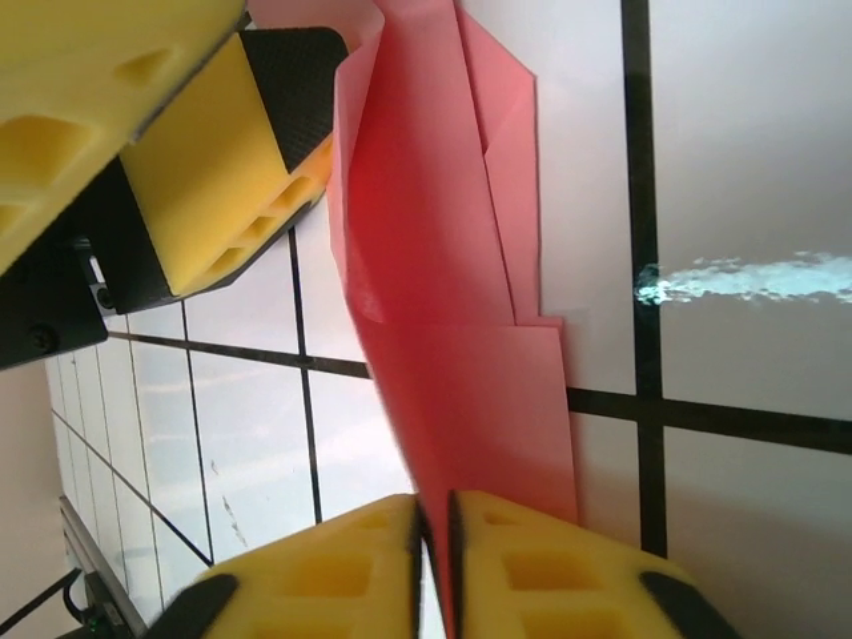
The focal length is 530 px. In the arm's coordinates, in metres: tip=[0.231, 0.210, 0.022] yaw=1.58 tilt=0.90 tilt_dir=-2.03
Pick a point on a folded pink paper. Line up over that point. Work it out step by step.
Folded pink paper: pixel (439, 306)
Where the gripper would land: (437, 519)
Error right in the image ~ -0.007 m
Error up in the image ~ 0.037 m
Image right, in the arm's axes = (cos(yaw), sin(yaw)) = (cos(1.58), sin(1.58)) = (-0.009, 1.000)
Image up, in the arm's axes = (-sin(yaw), cos(yaw)) = (-1.000, -0.009)
Move = error right * image right + error up * image up = -0.007 * (-0.009, 1.000) + 0.037 * (-1.000, -0.009) = (-0.037, -0.007) m
Target = tip + move = (0.231, 0.210) + (-0.037, -0.007) = (0.194, 0.203) m
Length of the move = sqrt((-0.037)**2 + (-0.007)**2) = 0.038 m
Already lined up (within 0.02 m)? 0.038 >= 0.02, so no
